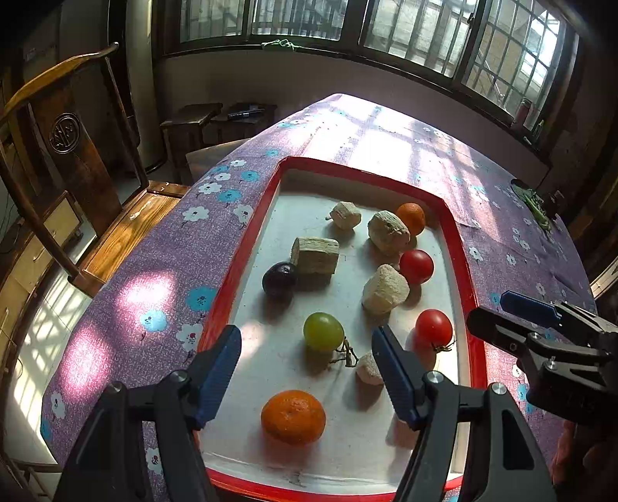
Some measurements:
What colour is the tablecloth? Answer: The tablecloth is purple with white and blue flowers.
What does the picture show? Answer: A robot gripper is held over a tray of small fruits and pale lumpy objects on a table with a floral cloth, in a room with barred windows.
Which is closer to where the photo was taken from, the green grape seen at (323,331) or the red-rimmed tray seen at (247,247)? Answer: The green grape.
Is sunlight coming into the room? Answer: Yes, through the windows.
